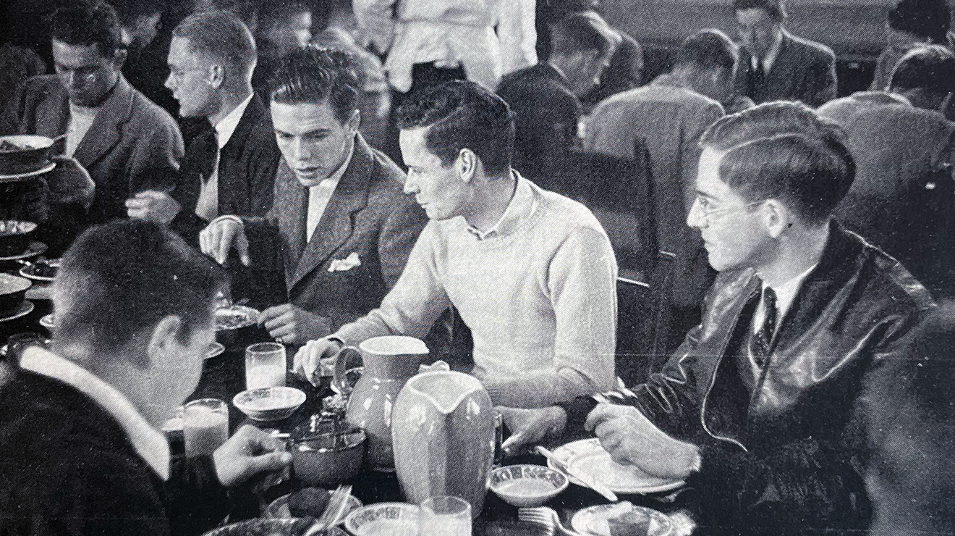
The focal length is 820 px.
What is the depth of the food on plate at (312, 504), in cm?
125.4
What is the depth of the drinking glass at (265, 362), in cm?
155.8
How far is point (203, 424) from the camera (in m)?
1.366
